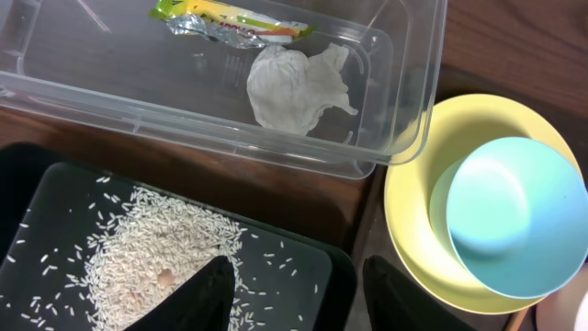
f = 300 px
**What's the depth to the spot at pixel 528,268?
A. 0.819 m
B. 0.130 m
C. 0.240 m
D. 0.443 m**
C.

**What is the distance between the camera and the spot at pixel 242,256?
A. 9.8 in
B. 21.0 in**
A.

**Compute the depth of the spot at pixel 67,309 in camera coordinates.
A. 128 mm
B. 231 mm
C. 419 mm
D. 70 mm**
B.

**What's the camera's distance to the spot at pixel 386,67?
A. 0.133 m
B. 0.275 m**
B.

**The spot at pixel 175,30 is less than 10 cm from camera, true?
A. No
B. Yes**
A.

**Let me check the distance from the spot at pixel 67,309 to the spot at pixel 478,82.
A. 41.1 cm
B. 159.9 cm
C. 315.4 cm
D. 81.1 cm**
A.

